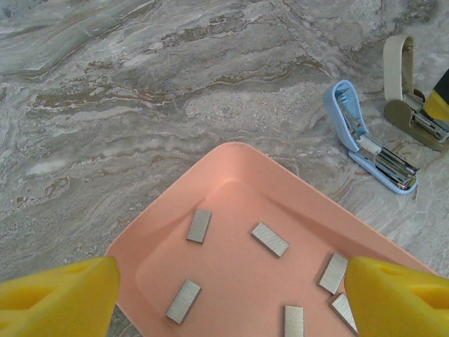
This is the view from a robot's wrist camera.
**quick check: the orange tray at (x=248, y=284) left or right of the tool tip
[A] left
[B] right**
[B]

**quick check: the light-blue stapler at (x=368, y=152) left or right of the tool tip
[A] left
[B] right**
[B]

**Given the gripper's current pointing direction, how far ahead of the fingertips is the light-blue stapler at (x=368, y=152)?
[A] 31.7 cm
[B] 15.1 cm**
[B]

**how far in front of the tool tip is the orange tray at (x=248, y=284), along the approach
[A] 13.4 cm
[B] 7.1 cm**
[B]

